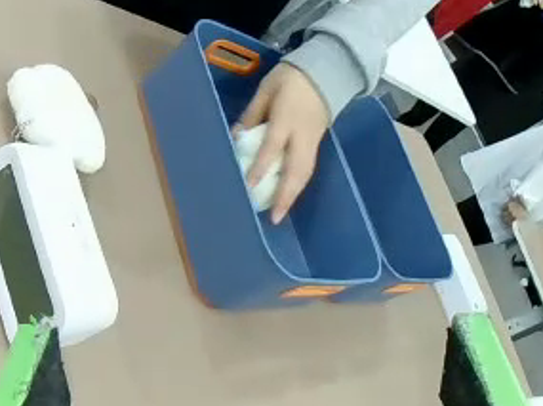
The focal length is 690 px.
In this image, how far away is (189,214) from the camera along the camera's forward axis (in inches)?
24.61

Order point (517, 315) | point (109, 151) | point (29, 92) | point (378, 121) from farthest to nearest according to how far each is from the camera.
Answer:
point (517, 315)
point (378, 121)
point (109, 151)
point (29, 92)

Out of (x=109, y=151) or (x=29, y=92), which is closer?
(x=29, y=92)

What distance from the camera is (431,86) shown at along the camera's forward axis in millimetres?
1675

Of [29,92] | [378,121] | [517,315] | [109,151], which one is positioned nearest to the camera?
[29,92]

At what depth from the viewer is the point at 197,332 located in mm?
597

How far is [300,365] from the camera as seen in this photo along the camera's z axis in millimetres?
690

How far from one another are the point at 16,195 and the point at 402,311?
60.8 centimetres

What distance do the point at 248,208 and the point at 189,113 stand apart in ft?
0.394

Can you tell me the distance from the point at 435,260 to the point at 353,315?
0.151m

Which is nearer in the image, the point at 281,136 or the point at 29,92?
the point at 29,92

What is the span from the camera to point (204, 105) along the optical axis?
0.617m

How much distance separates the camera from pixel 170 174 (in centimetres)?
64.5

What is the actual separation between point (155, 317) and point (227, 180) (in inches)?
5.21

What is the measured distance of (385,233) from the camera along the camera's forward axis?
3.060 ft

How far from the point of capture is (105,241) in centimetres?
56.0

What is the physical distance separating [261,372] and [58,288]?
0.275m

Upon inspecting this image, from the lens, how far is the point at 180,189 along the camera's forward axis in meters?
0.635

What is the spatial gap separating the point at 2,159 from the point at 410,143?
0.911 metres

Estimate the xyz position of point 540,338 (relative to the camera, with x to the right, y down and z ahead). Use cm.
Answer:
(91.5, 47.1, 221.9)

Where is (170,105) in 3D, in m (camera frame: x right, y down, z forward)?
(-0.097, -0.092, 0.651)

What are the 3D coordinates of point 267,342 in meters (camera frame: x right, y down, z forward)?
(-0.003, 0.136, 0.665)
